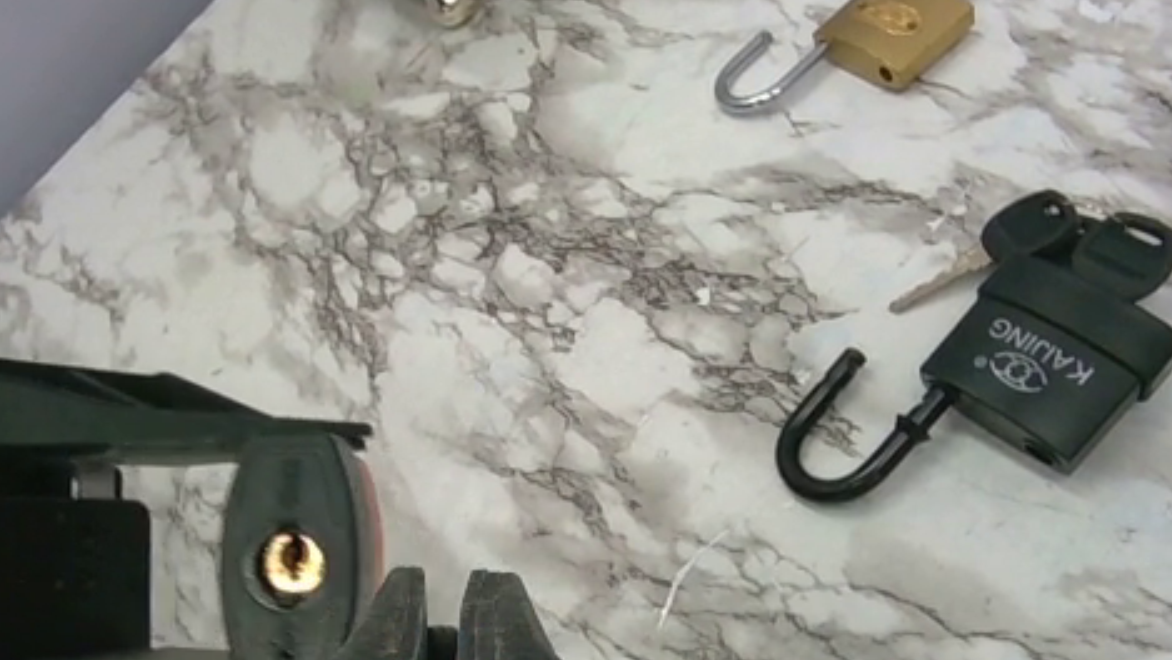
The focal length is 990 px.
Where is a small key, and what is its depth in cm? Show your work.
Pixel: (1130, 251)
Edges: (1108, 291), (1146, 215)
Size in pixels = sqrt((1146 - 1108)^2 + (291 - 215)^2) = 85 px
Physical size ≈ 2.7 cm
Depth = focal length * physical size / size in pixels = 990 * 2.7 / 85 = 31.4 cm
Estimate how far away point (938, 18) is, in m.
0.38
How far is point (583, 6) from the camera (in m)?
0.49
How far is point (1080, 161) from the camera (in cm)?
34.2
